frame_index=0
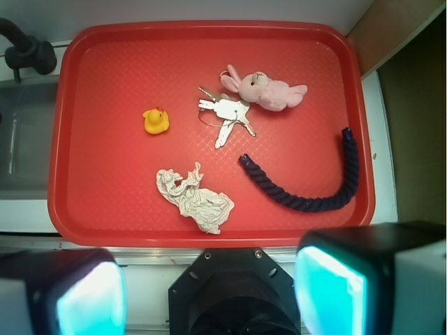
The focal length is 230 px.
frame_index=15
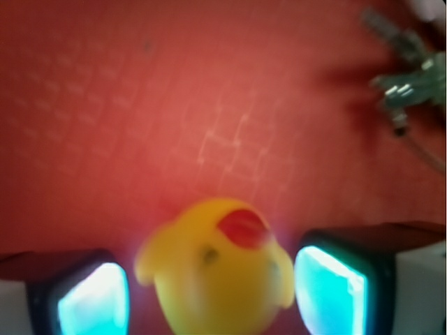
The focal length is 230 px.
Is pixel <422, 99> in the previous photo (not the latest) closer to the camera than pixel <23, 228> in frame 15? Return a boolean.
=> false
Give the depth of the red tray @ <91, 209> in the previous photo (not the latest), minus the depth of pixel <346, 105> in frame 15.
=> 7.9 inches
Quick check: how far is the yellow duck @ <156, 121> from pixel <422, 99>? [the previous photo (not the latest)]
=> 13.3 inches
